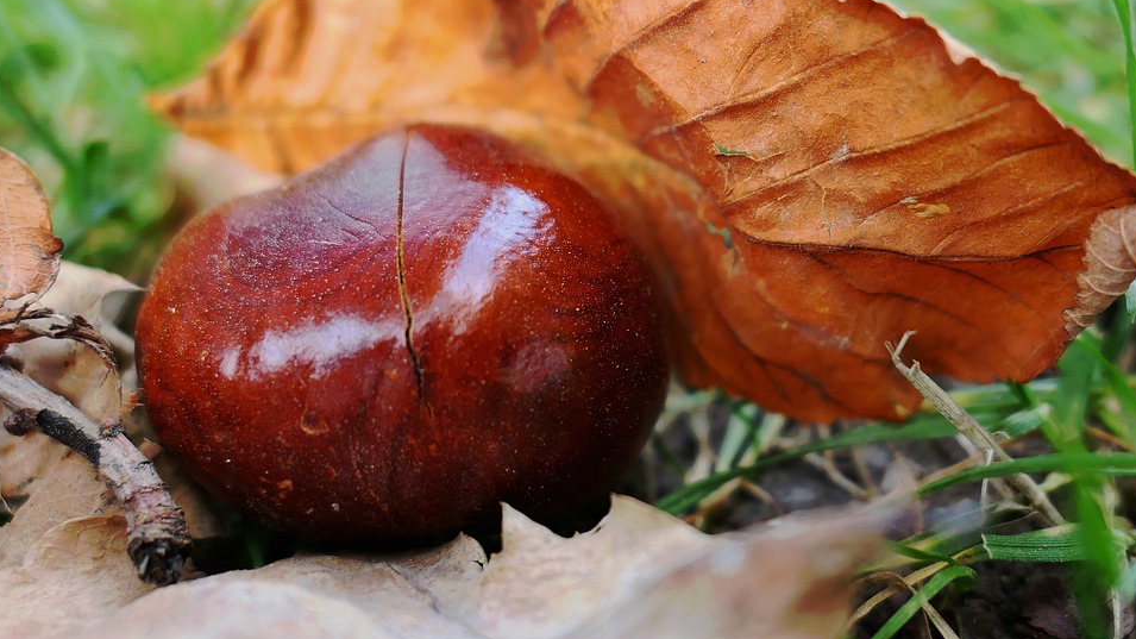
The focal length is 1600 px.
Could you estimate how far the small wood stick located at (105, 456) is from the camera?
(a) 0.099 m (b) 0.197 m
a

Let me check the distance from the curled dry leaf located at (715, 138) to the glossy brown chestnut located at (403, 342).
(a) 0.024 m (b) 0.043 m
a

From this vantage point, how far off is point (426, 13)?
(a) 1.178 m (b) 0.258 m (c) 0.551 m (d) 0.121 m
d

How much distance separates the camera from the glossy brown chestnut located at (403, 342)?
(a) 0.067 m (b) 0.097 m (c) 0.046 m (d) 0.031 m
b

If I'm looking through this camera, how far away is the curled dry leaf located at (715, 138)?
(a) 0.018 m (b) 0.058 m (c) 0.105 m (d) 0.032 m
c

